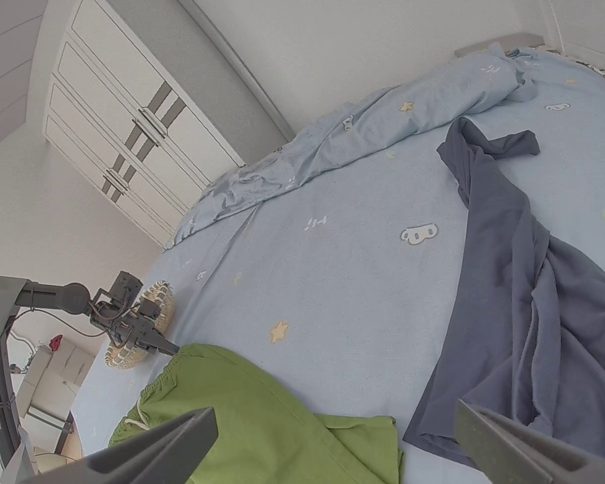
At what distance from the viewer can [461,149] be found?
0.312 m

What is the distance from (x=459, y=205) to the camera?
1.046 ft

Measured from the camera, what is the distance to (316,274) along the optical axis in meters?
0.397

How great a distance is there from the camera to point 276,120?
1743 mm

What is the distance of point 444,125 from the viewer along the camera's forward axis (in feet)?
1.678

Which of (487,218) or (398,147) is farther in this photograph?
(398,147)

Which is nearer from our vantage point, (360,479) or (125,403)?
(360,479)

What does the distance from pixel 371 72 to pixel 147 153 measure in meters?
1.479

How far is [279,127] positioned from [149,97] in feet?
2.796

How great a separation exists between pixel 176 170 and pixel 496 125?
174.4 cm

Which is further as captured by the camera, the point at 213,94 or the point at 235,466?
the point at 213,94

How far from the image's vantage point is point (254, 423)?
247mm

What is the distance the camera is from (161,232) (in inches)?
89.25

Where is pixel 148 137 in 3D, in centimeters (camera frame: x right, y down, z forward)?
(-98.1, -68.7, 150.0)

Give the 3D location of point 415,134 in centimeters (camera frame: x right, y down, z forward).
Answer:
(25.7, -25.9, 55.9)

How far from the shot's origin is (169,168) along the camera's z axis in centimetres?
165.4

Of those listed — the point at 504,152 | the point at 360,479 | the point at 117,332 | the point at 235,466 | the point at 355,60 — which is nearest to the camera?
the point at 360,479

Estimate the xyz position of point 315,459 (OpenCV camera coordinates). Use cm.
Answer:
(0.8, 19.9, 18.5)

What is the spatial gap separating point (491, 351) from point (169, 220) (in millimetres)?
2334

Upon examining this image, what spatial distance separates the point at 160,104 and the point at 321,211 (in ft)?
4.444

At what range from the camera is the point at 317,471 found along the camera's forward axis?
0.176 metres

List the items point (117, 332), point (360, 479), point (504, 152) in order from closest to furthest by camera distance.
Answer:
1. point (360, 479)
2. point (504, 152)
3. point (117, 332)

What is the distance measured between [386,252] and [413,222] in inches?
2.46
